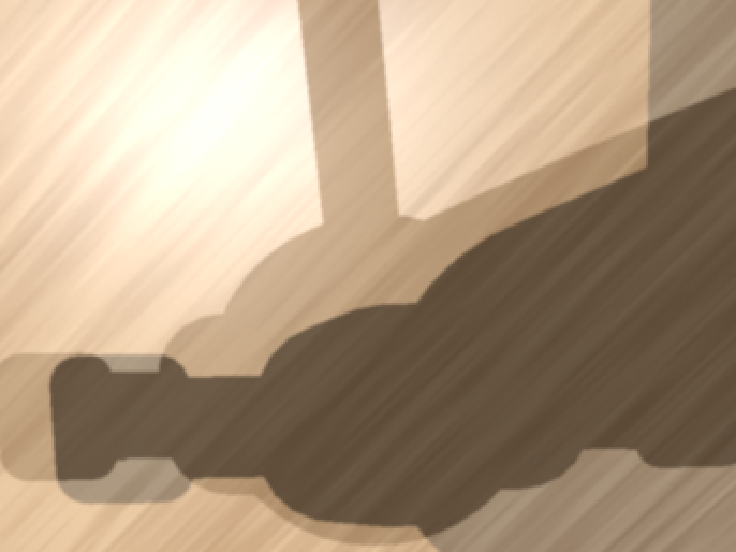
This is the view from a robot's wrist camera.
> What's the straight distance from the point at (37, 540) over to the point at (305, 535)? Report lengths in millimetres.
59mm
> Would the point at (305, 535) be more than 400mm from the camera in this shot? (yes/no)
No
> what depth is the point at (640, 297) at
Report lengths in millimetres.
245mm
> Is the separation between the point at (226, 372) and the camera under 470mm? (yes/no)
Yes
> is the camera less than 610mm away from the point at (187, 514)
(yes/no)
Yes
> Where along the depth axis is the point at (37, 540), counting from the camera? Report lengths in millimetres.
250mm
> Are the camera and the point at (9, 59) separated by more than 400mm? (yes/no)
No
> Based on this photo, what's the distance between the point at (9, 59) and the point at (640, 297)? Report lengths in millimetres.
139mm
